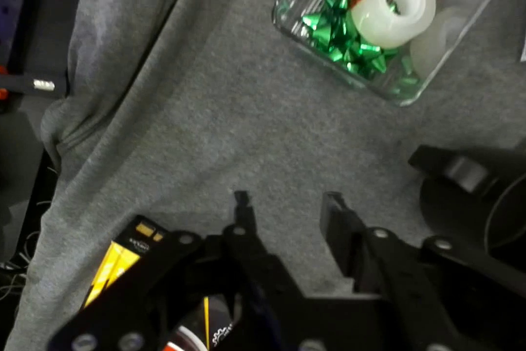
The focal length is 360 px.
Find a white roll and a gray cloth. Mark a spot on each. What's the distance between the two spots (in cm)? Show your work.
White roll: pixel (394, 28), depth: about 24.5 cm
Gray cloth: pixel (207, 146), depth: about 31.5 cm
Offset in the image plane: about 15.2 cm
Depth offset = 31.5 - 24.5 = 7.0 cm
Straight-line distance = sqrt(offset in the image plane^2 + depth offset^2) = sqrt(15.2^2 + 7.0^2) = 16.7 cm
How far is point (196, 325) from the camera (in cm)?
27.3
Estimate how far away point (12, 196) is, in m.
0.336
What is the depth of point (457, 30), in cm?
26.8
